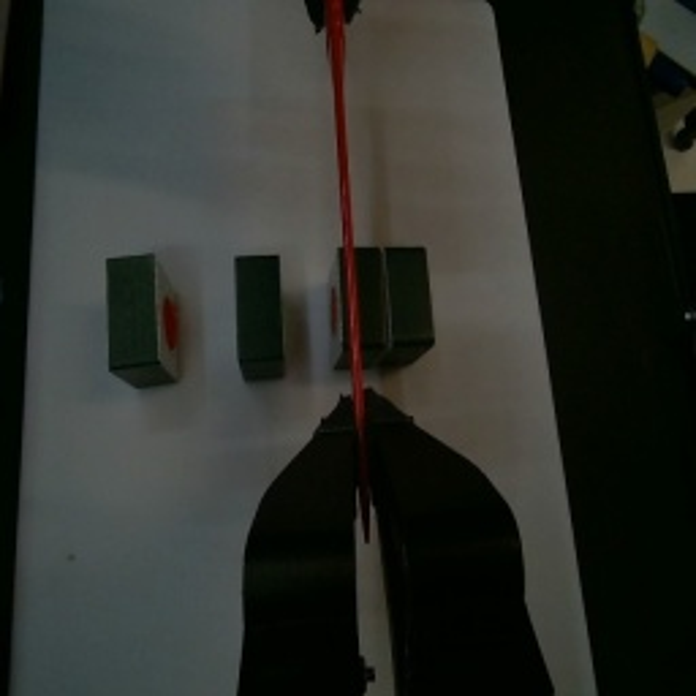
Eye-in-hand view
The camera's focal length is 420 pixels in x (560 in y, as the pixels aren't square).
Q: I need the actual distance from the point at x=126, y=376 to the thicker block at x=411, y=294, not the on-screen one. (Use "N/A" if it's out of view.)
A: It's about 120 millimetres.
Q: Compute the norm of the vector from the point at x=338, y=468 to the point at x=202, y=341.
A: About 128 millimetres.
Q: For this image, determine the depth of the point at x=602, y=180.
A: Depth: 237 millimetres.
